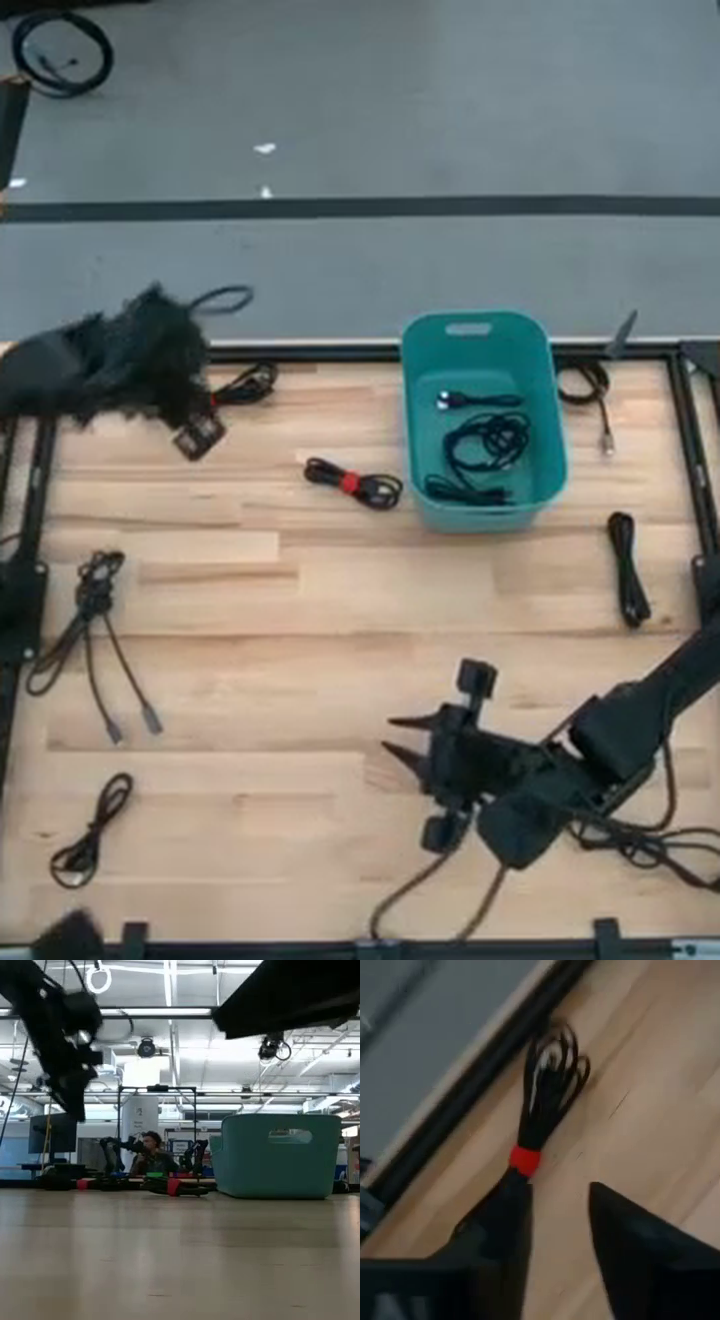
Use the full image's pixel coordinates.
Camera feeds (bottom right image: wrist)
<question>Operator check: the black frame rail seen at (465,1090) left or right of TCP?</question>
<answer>left</answer>
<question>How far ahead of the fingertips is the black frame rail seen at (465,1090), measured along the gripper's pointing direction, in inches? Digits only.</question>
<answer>6.1</answer>
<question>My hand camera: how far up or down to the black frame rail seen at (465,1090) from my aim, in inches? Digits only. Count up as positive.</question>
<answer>0.3</answer>
